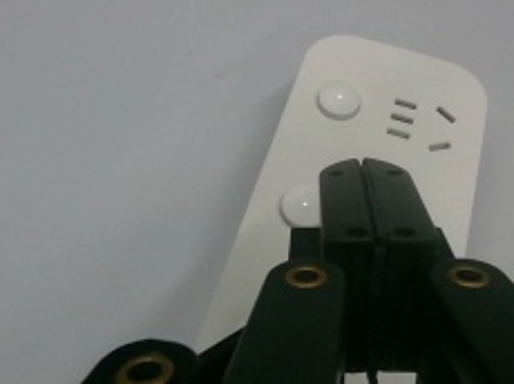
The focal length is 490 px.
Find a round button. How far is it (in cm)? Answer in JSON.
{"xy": [338, 97], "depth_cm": 16.6}
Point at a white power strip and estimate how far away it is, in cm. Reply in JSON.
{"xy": [387, 106], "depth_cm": 16.8}
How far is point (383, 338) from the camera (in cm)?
8.3
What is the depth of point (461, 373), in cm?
6.4
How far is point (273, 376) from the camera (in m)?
0.056
